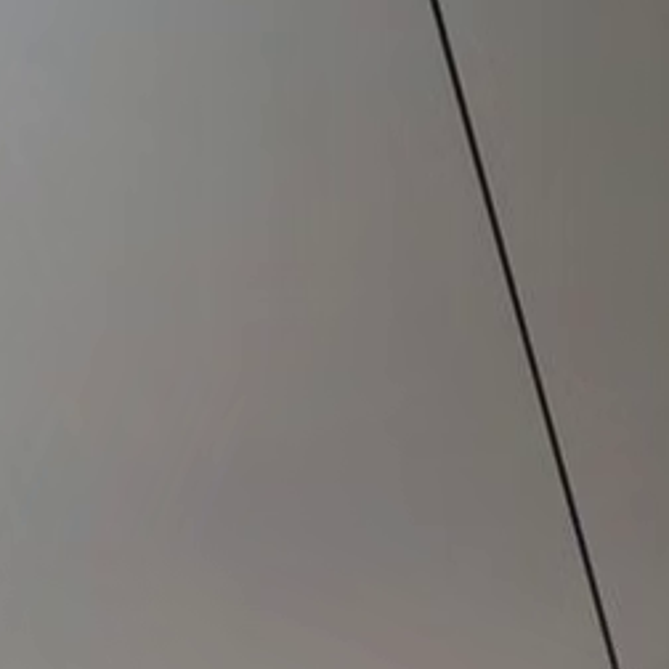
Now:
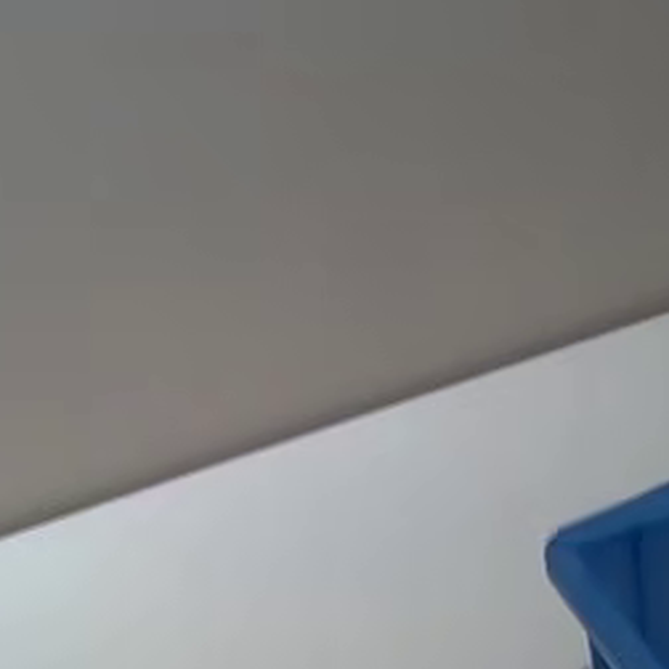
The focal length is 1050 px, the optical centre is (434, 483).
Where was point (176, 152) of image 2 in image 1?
out of view
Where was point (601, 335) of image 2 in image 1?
out of view
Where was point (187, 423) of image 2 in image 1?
out of view
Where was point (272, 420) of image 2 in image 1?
out of view
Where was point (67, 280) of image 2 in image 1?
out of view
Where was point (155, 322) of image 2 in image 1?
out of view
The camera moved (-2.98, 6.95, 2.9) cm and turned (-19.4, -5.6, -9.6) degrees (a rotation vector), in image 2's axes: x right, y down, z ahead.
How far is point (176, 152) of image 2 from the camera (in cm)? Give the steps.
Same point in image 1: out of view, so can't triangulate
Estimated depth ≈ 44.5 cm
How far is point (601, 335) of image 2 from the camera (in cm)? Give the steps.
Same point in image 1: out of view, so can't triangulate
Estimated depth ≈ 54.5 cm
